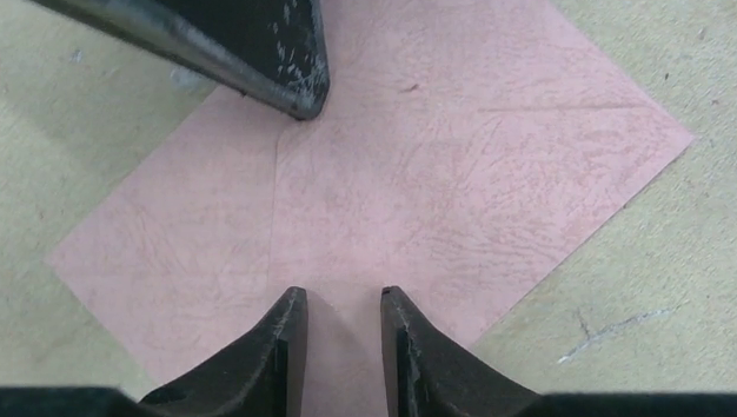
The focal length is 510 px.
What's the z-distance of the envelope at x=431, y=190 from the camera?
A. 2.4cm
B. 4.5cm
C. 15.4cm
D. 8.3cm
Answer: C. 15.4cm
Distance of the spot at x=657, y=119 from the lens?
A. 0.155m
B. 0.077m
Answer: A. 0.155m
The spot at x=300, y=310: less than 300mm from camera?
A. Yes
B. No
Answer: A. Yes
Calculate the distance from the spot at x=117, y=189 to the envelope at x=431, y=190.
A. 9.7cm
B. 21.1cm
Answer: A. 9.7cm
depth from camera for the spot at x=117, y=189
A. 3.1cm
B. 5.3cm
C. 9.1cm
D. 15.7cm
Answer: D. 15.7cm
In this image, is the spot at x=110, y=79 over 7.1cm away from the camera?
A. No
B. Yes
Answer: B. Yes
